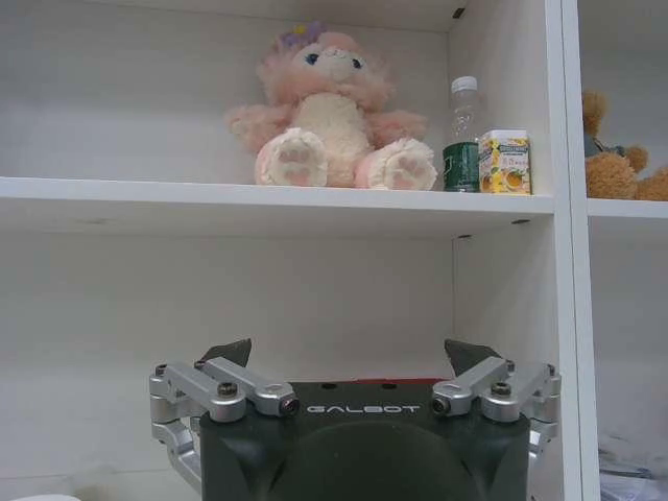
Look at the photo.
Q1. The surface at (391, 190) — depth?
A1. Roughly 0.387 m from the viewpoint.

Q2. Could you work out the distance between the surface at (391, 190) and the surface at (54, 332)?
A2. Around 0.497 m, point to point.

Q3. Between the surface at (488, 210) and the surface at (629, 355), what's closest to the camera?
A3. Going with the surface at (488, 210).

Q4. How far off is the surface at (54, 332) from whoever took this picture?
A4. The camera is 0.556 m from the surface at (54, 332).

